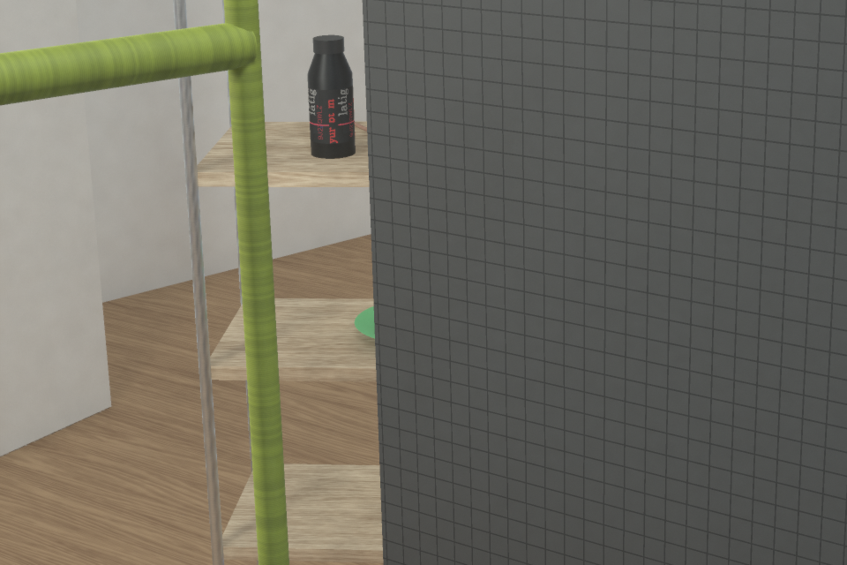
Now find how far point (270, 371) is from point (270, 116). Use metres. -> 3.50m
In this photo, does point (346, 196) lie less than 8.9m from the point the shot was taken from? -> yes
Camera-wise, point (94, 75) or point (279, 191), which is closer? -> point (94, 75)
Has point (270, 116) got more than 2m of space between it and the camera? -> yes
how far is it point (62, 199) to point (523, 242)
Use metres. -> 2.39m
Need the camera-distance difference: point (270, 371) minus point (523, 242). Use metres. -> -0.26m
